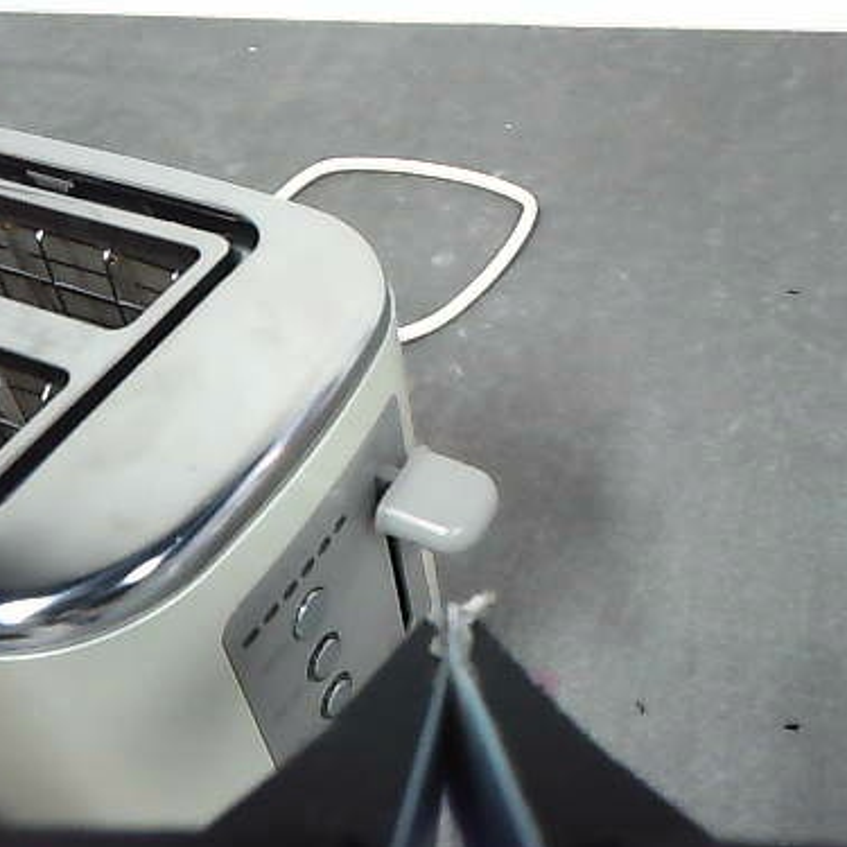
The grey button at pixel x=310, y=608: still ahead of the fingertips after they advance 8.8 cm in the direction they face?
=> yes
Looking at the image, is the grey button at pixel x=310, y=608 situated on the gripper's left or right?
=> I'm going with left.
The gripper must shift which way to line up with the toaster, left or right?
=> Left, no doubt.
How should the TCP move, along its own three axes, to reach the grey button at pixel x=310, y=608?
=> You'd move 4.0 cm left, 6.3 cm down and 11.4 cm forward.
